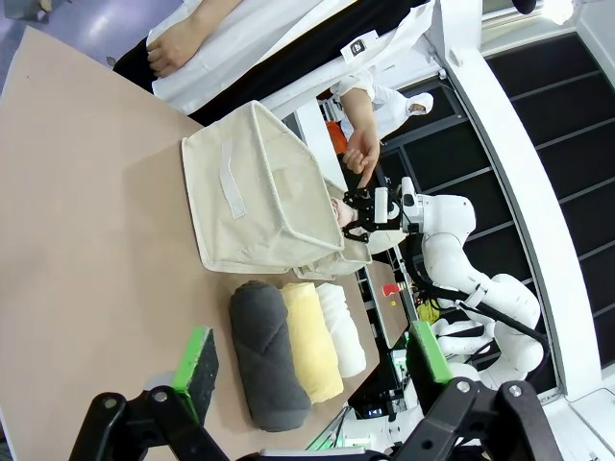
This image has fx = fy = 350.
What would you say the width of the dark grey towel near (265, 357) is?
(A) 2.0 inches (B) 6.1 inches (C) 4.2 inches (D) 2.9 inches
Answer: (D)
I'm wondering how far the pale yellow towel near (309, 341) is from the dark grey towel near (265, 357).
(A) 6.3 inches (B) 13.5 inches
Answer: (A)
